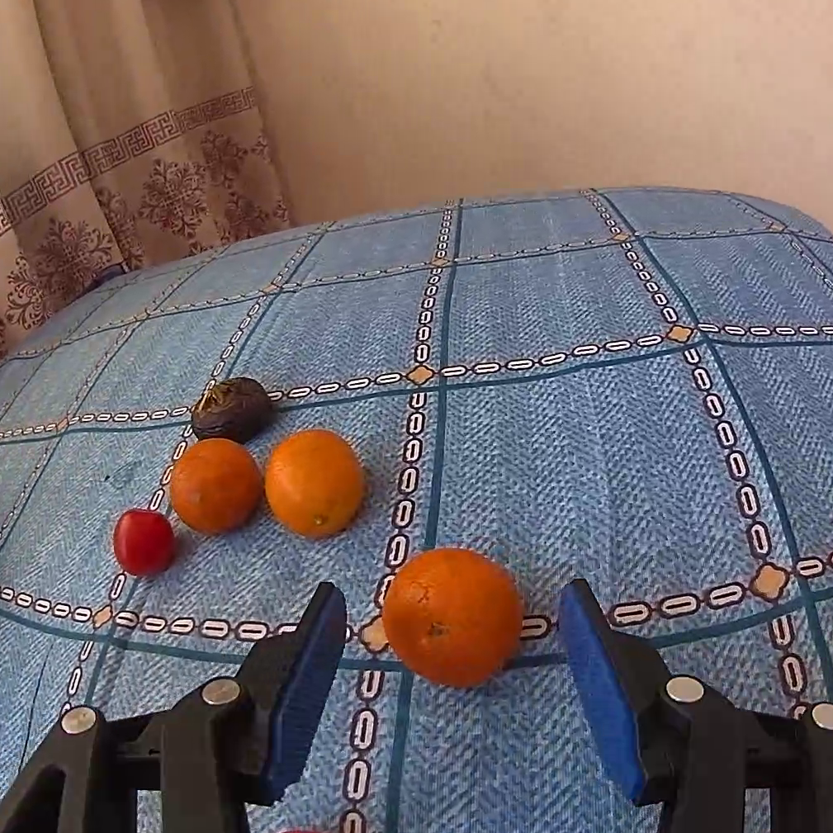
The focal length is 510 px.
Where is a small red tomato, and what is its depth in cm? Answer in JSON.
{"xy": [143, 534], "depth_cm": 17.5}
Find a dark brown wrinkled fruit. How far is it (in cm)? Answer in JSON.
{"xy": [234, 411], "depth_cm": 22.3}
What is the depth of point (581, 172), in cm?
89.6
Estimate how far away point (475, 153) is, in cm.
89.7
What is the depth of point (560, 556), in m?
0.16
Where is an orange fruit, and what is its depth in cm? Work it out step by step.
Location: (450, 616)
Edges: (391, 585), (517, 648)
Apparent size = √((517 - 391)² + (648 - 585)²) = 141 px
Real size ≈ 3.7 cm
Depth = focal length × real size / apparent size = 510 × 3.7 / 141 = 13.4 cm
